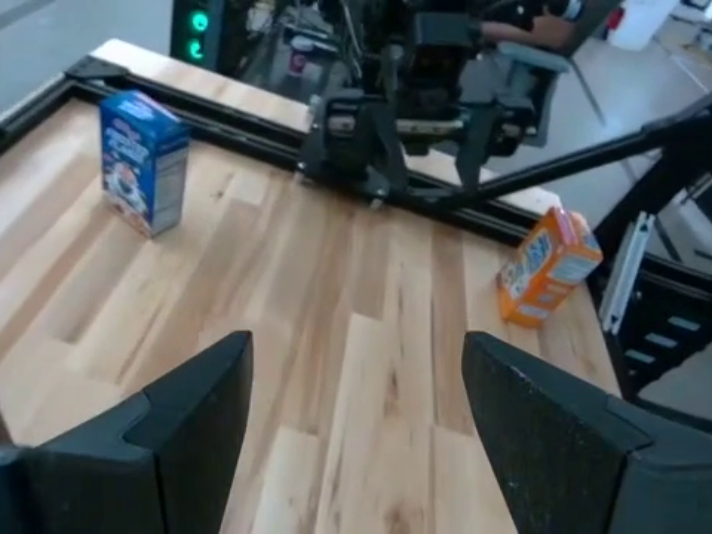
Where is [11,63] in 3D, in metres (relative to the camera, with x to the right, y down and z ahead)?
(-1.550, -0.918, 2.035)

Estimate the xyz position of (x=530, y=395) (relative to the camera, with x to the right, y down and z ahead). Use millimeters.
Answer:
(28, 21, 80)

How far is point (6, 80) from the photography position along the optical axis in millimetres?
1947

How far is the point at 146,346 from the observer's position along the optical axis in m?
0.40

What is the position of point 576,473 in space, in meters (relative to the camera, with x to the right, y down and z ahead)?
(0.031, 0.029, 0.070)

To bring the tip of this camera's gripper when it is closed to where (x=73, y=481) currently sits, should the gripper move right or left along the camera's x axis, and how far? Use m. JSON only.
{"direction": "left", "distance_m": 0.027}

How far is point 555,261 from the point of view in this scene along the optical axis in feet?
1.67

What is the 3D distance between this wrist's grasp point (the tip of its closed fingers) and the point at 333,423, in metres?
0.32

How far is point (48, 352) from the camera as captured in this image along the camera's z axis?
367 millimetres

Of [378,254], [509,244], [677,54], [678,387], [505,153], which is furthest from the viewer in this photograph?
[677,54]

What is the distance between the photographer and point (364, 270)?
554 mm

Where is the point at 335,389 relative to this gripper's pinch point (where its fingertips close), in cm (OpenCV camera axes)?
(-2.1, 9.1, 32.5)

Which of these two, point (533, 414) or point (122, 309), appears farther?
point (122, 309)

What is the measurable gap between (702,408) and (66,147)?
2.14 meters

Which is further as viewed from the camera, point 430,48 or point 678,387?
point 678,387

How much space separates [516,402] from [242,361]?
0.05 meters

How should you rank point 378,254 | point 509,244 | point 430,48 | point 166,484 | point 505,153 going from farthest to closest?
point 509,244 > point 378,254 > point 505,153 > point 430,48 > point 166,484

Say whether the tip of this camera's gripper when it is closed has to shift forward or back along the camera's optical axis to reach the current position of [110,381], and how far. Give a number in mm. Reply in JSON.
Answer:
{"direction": "forward", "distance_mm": 259}

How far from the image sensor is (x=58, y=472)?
0.126ft

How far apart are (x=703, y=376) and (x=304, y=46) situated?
7.029 feet

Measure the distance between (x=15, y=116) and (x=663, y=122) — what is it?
727 mm

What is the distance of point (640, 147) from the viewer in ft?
1.85

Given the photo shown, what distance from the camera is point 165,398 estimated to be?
0.07 meters

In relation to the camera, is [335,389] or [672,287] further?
[672,287]

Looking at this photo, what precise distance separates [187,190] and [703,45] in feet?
22.27

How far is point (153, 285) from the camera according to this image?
44.4 cm

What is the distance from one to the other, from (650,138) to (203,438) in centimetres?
62.3
